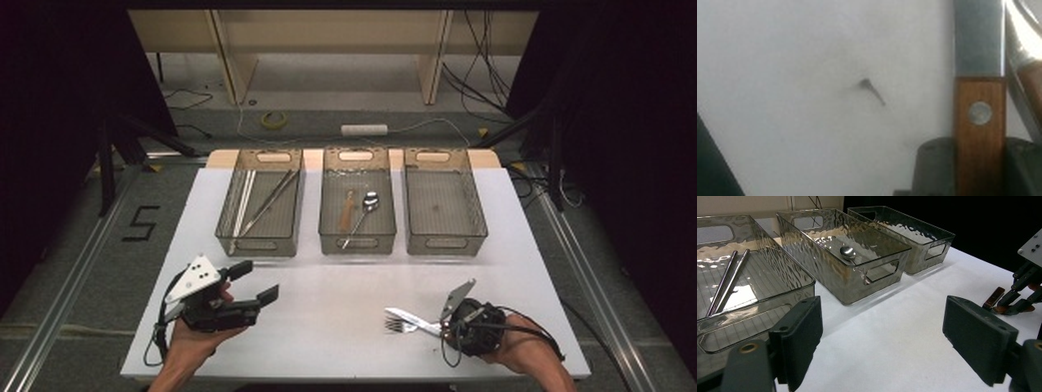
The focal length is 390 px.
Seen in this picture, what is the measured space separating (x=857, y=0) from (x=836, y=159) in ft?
0.149

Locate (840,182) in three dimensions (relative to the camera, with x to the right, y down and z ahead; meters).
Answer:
(-0.008, 0.025, 0.114)

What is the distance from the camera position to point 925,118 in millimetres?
110

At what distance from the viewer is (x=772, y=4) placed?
0.390 feet

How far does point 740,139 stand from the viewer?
0.119 m

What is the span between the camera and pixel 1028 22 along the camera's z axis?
9.5 centimetres

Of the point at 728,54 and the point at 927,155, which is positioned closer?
the point at 927,155

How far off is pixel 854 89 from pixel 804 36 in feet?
0.067

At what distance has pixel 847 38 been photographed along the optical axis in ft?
0.377

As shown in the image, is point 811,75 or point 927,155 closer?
point 927,155

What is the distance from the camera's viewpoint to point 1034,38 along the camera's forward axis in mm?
89

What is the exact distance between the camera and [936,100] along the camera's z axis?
11.0 centimetres

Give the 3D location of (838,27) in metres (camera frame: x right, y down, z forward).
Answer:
(-0.008, -0.019, 0.115)

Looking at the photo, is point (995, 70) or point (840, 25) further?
point (840, 25)

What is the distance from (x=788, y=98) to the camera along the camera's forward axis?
117mm

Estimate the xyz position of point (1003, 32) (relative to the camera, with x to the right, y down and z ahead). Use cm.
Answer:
(3.2, -1.5, 8.9)

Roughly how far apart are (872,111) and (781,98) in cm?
2.6

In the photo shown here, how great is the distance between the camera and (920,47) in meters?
0.111

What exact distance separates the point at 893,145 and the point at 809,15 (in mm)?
43

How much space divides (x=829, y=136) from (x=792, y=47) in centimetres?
2.7

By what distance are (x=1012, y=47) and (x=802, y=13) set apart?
0.060 m
